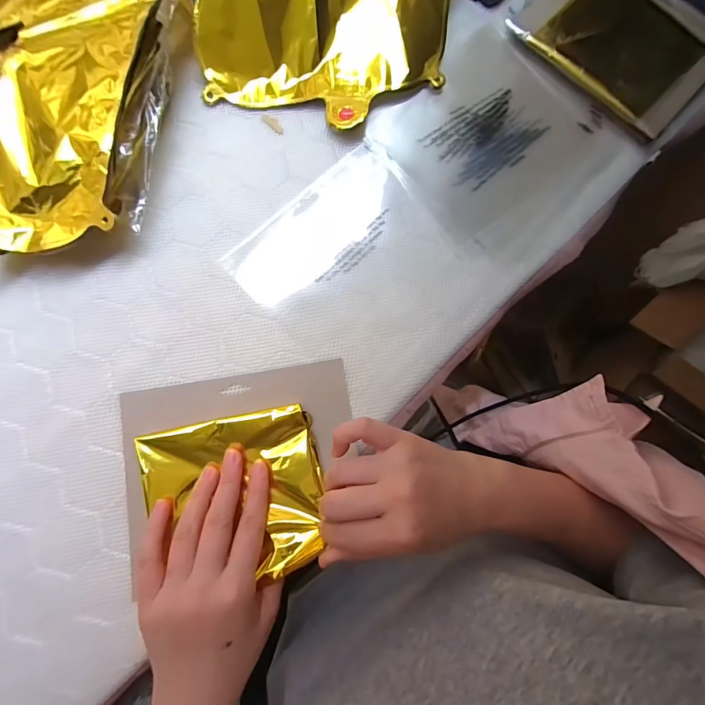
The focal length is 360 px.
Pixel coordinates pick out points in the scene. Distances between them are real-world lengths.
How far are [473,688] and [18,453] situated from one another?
1.196ft

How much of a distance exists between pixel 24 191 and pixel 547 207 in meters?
0.478

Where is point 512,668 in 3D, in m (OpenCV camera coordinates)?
(0.089, 0.176, 0.198)

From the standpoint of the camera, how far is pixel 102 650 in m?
0.268

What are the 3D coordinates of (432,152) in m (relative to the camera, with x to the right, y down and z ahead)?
(0.082, -0.206, 0.370)

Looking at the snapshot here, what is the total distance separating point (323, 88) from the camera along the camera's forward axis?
1.183 ft

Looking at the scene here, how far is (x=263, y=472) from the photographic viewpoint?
0.940ft

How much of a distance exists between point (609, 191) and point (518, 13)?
0.743ft

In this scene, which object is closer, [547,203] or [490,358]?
[547,203]

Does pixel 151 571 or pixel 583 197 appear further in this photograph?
pixel 583 197

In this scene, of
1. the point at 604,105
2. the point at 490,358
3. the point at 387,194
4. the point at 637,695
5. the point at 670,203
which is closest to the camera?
the point at 637,695

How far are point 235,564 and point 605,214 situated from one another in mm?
477

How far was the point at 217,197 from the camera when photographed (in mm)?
343

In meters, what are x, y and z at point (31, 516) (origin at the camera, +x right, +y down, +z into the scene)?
(-0.258, 0.131, 0.279)

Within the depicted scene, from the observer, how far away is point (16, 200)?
28.7 centimetres

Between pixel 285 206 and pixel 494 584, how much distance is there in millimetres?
350

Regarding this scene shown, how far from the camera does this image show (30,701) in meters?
0.259

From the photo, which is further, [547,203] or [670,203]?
[670,203]

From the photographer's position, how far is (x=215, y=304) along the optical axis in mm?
322

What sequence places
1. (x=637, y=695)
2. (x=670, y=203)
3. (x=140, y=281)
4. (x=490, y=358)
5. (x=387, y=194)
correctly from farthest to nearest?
1. (x=490, y=358)
2. (x=670, y=203)
3. (x=387, y=194)
4. (x=140, y=281)
5. (x=637, y=695)

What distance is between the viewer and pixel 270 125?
0.359 meters

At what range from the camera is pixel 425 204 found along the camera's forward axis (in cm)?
35.6

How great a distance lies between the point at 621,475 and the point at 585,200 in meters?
0.276
